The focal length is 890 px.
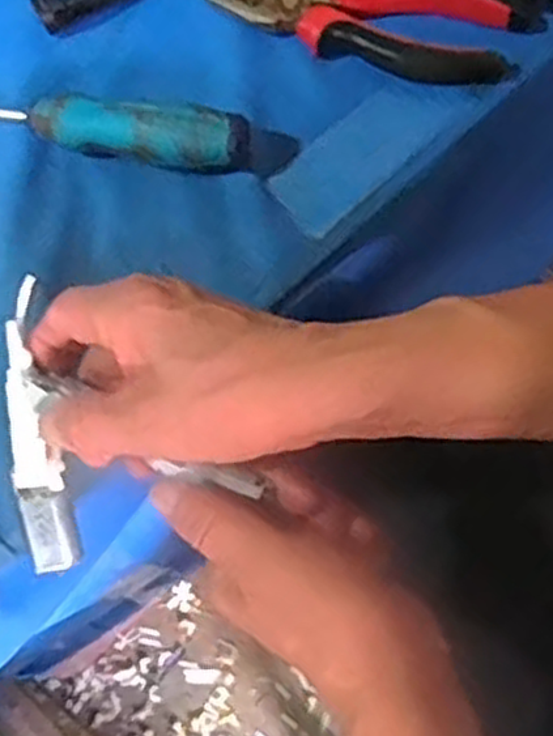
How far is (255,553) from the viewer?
33.0 centimetres

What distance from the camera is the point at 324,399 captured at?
0.320 meters

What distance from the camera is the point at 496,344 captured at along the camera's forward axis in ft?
1.034

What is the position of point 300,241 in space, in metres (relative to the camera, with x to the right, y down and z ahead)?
(0.012, -0.061, 0.428)

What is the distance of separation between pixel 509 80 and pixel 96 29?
21.8cm

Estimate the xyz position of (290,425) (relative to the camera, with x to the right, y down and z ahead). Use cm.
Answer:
(0.6, 2.1, 32.2)

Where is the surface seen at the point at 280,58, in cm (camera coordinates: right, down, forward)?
(0.3, -16.1, 46.0)

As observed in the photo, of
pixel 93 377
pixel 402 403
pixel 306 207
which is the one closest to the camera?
pixel 402 403

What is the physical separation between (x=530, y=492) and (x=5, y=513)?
0.259m

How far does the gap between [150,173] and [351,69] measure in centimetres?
11.4

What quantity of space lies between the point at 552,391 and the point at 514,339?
0.093 ft

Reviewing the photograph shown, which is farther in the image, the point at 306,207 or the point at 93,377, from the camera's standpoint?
the point at 306,207

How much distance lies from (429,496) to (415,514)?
0.041 feet

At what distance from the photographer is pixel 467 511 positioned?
1.545 feet

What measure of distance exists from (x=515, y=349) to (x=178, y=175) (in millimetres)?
205

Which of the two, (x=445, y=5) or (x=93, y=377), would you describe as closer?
(x=93, y=377)

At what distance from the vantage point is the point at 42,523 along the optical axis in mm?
385

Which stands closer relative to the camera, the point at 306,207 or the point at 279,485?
the point at 279,485

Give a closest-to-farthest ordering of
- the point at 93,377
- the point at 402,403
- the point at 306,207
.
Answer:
the point at 402,403 → the point at 93,377 → the point at 306,207

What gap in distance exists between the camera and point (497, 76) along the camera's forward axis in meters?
0.446

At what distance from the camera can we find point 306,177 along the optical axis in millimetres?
435

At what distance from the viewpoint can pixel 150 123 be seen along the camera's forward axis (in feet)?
1.384

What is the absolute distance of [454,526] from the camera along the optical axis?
47.1 cm
